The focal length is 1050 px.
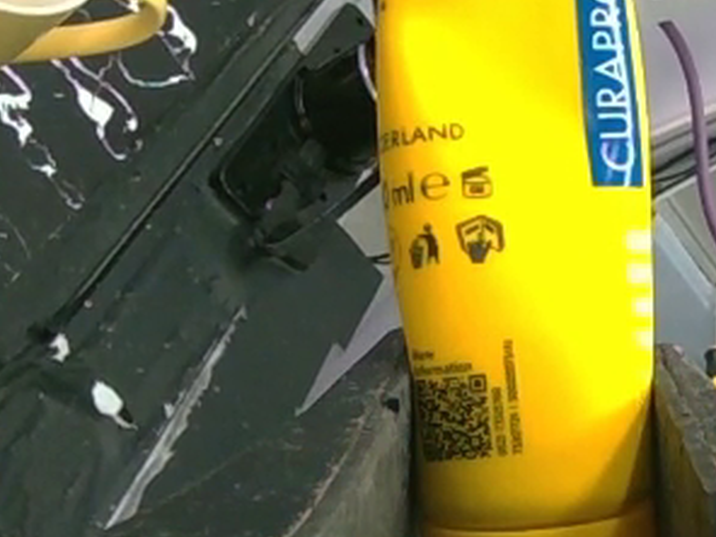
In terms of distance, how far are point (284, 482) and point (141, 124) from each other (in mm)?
463

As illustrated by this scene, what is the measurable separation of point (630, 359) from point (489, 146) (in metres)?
0.03

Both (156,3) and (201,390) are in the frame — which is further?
(201,390)

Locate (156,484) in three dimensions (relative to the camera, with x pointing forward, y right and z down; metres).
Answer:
(0.472, -0.083, 0.092)

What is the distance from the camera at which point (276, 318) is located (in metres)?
0.56

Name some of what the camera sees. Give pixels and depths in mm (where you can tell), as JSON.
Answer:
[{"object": "blue band", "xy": [596, 59]}, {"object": "QR code", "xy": [455, 414], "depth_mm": 121}, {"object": "yellow tube", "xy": [526, 192], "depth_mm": 118}]

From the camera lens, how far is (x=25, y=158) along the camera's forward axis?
48.2 cm

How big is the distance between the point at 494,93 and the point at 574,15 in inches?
0.53

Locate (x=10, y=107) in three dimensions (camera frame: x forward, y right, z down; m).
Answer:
(0.485, -0.147, -0.071)

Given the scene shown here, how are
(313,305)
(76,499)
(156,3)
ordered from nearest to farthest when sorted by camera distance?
1. (156,3)
2. (76,499)
3. (313,305)

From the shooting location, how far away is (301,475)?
93mm

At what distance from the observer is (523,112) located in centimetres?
11.9

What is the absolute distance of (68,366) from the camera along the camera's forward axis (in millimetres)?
466

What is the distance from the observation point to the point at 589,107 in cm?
11.9

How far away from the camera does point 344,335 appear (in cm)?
58.2

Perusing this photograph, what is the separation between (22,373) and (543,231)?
14.53 inches

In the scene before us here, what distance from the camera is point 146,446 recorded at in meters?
0.48

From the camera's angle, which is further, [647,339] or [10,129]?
[10,129]
